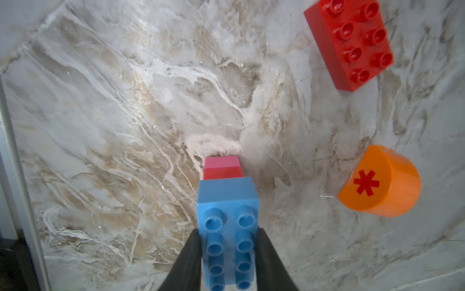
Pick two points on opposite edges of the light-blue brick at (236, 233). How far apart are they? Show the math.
Actual span ≈ 3.0 cm
Edges: (200, 236), (256, 232)
Span in pixels = √((256 - 200)² + (236 - 232)²) = 56 px
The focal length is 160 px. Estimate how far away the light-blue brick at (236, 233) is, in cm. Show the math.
Distance = focal length × actual span / span in pixels = 160 × 3.0 / 56 = 8.6 cm
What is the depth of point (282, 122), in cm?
14.9
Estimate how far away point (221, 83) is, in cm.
13.4
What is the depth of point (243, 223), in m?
0.09
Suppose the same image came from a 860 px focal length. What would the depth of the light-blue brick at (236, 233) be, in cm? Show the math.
Distance = focal length × actual span / span in pixels = 860 × 3.0 / 56 = 46.1 cm
